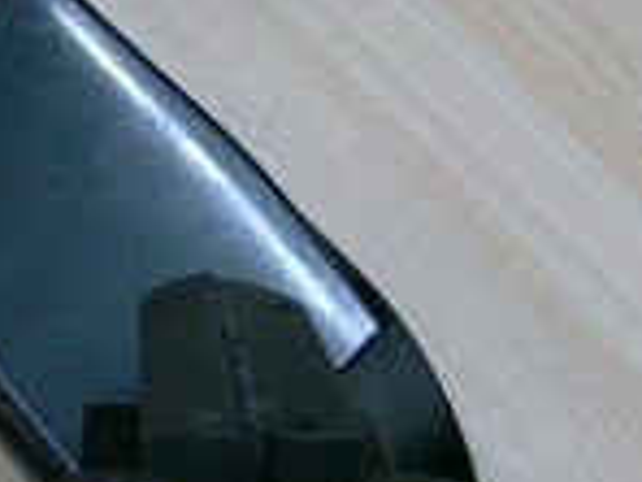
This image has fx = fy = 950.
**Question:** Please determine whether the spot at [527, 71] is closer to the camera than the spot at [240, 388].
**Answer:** No

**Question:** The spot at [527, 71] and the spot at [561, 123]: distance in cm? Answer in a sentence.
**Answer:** That's roughly 1 cm.

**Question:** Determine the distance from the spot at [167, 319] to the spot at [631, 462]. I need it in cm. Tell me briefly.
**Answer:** Close to 7 cm.

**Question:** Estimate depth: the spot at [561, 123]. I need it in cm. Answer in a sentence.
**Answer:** It's about 16 cm away.

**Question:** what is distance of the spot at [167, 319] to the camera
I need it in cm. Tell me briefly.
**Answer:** Approximately 9 cm.

